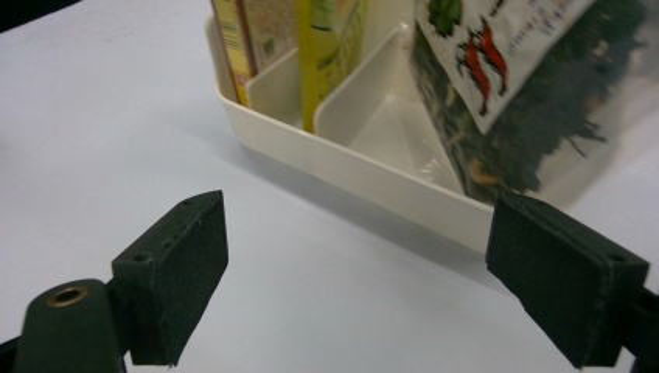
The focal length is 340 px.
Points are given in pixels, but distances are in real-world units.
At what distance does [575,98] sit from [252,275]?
17.6cm

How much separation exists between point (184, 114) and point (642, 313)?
0.306 metres

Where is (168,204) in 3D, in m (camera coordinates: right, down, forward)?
(-0.108, 0.012, 0.228)

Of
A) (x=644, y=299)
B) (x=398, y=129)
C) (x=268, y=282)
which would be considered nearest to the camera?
(x=644, y=299)

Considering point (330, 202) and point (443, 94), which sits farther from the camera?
point (330, 202)

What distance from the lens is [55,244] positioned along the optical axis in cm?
20.8

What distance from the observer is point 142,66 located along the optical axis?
0.344m

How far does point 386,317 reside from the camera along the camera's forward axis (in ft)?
0.589

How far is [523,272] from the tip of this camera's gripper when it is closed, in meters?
0.051

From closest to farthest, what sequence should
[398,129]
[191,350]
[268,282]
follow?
[191,350] < [268,282] < [398,129]

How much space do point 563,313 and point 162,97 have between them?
331 mm

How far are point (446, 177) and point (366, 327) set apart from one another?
0.121 meters

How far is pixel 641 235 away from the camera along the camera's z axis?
21.4 centimetres

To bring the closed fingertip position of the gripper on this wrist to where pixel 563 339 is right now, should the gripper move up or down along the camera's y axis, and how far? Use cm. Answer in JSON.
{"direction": "down", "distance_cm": 2.4}

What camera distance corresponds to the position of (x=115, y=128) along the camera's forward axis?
0.919 feet

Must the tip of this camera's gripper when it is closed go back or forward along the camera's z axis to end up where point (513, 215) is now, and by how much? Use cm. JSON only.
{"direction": "back", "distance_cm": 2.6}

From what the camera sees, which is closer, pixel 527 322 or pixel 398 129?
pixel 527 322

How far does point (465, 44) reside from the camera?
0.555 feet

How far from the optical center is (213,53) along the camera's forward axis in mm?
221

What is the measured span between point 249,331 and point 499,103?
0.546 ft

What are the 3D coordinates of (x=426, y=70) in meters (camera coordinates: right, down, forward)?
(0.062, -0.073, 0.211)

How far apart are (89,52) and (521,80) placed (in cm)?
41.8

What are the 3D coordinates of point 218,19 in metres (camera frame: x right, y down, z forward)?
(-0.067, -0.103, 0.205)

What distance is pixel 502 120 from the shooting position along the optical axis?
0.154 metres

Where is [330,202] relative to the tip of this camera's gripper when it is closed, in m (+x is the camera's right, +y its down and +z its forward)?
(-0.007, 0.002, 0.117)

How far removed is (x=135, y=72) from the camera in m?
0.336

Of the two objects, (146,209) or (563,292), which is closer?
(563,292)
